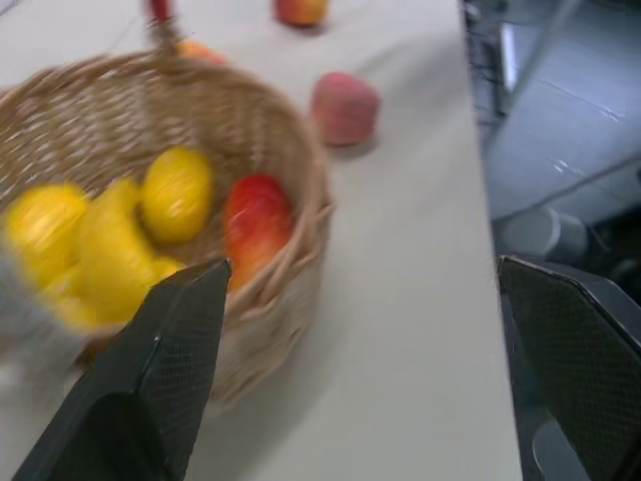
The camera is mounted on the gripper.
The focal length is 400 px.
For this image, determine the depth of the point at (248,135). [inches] Approximately 11.1 inches
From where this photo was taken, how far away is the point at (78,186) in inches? Approximately 10.6 inches
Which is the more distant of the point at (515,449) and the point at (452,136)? The point at (452,136)
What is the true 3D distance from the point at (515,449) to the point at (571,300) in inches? Approximately 7.8 inches
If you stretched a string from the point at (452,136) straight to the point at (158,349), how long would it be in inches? Approximately 14.6 inches
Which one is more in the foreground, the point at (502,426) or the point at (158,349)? The point at (158,349)
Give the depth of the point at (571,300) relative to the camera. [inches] Approximately 2.9 inches
